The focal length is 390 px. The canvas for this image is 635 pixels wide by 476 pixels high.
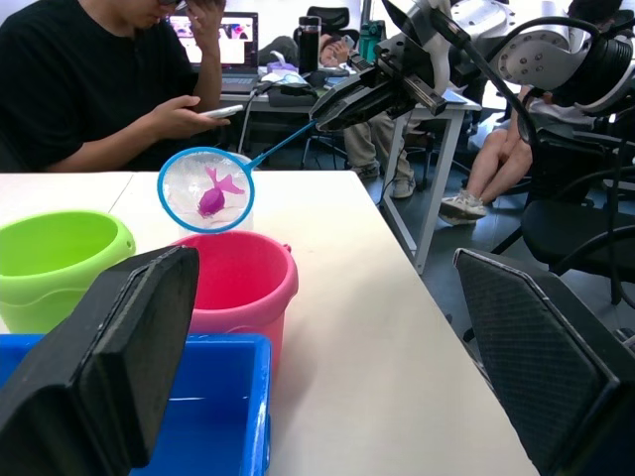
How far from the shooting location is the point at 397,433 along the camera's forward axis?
0.910 feet

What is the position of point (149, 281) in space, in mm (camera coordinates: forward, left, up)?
(71, 30, -8)

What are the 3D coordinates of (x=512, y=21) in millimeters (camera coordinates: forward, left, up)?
(321, -165, 180)

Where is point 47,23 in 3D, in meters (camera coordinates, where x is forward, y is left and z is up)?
(0.784, 0.548, 0.435)

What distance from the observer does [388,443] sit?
0.887 ft

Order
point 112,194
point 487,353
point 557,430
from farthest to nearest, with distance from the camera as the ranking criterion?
point 112,194, point 487,353, point 557,430

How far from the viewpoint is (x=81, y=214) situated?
33.2 cm

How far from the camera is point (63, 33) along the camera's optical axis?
0.80 m

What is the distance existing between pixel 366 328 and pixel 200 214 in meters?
0.19

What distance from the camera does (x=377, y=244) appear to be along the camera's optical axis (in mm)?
519

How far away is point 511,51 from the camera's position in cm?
33.1

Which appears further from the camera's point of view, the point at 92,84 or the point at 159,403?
the point at 92,84

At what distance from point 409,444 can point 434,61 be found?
29.4 cm

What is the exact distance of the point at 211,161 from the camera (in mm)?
335

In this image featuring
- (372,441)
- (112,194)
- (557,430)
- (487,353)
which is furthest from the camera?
(112,194)

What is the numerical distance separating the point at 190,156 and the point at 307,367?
0.20 metres

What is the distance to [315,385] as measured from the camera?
308 millimetres

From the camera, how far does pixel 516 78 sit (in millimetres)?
348

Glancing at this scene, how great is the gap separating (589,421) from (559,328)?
0.047 ft

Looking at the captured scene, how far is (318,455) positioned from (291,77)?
997 millimetres

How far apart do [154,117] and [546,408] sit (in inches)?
35.72

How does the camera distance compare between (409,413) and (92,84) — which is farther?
(92,84)

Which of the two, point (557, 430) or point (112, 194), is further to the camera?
point (112, 194)
